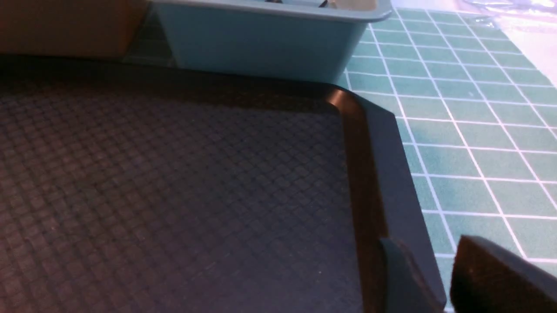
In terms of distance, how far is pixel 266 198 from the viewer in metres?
0.276

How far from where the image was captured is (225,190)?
28.0 cm

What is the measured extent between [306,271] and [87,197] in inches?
6.07

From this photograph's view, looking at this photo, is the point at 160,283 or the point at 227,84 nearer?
the point at 160,283

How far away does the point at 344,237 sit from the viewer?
0.843 feet

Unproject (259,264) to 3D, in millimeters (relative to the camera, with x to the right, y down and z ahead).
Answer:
(-16, 61, 237)

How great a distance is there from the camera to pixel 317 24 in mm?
332

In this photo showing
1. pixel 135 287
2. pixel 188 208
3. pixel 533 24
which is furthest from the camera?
pixel 533 24

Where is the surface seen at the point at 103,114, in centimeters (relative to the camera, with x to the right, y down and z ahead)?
(-15.2, -4.1, 33.0)

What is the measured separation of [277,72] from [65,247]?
0.771 feet

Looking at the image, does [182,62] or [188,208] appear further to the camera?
[182,62]

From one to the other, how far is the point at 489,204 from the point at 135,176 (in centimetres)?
26.6

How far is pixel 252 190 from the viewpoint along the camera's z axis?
0.280m

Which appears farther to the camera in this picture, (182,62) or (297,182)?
(182,62)

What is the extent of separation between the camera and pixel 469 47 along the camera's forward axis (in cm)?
50.4

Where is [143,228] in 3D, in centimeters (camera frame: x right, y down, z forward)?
(-9.1, 4.1, 25.1)

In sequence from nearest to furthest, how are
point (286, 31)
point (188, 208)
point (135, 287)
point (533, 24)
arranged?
point (135, 287) < point (188, 208) < point (286, 31) < point (533, 24)

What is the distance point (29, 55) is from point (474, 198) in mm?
410

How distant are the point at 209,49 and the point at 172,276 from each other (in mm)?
218

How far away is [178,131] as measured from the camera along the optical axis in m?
0.322

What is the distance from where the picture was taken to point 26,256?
0.232m

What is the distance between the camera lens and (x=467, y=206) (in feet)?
0.991

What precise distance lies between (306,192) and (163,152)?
11.4 centimetres
